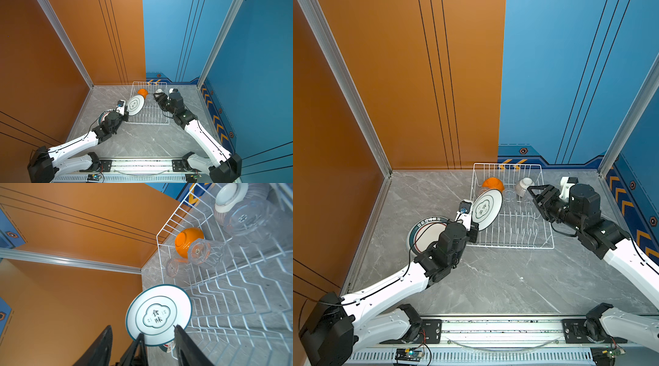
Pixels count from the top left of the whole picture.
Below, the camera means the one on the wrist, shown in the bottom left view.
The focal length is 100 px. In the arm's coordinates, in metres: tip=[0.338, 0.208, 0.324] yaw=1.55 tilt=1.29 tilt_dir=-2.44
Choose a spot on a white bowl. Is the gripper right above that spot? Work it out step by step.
White bowl: at (228, 197)
Where the gripper would land: (278, 318)
Error right in the picture ~ 0.018 m, ignoring height (the point only appears left of the landing spot because of the viewpoint)
Error up in the picture ~ 0.260 m
Picture right, in the arm's axes = (cos(yaw), sin(yaw)) = (cos(1.55), sin(1.55)) = (0.021, 1.000)
Picture up, in the arm's axes = (-sin(yaw), cos(yaw)) = (-1.000, 0.021)
Move = error right * picture right + error up * picture up = 0.018 * (0.021, 1.000) + 0.260 * (-1.000, 0.021) = (-0.260, 0.023) m
New position = tip + move = (0.338, 0.208) + (-0.260, 0.023) = (0.078, 0.231) m
Distance to move = sqrt((-0.260)**2 + 0.023**2) = 0.261 m
Lined up (within 0.02 m)? 0.261 >= 0.02, so no
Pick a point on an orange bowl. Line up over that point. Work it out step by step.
Orange bowl: at (188, 239)
Where the gripper would land: (278, 318)
Error right in the picture ~ -0.118 m
Error up in the picture ~ 0.237 m
Picture right, in the arm's axes = (cos(yaw), sin(yaw)) = (cos(1.55), sin(1.55)) = (0.021, 1.000)
Picture up, in the arm's axes = (-sin(yaw), cos(yaw)) = (-1.000, 0.021)
Move = error right * picture right + error up * picture up = -0.118 * (0.021, 1.000) + 0.237 * (-1.000, 0.021) = (-0.239, -0.113) m
New position = tip + move = (0.338, 0.208) + (-0.239, -0.113) = (0.099, 0.095) m
Distance to move = sqrt((-0.239)**2 + (-0.113)**2) = 0.264 m
Already lined up (within 0.02 m)? 0.264 >= 0.02, so no
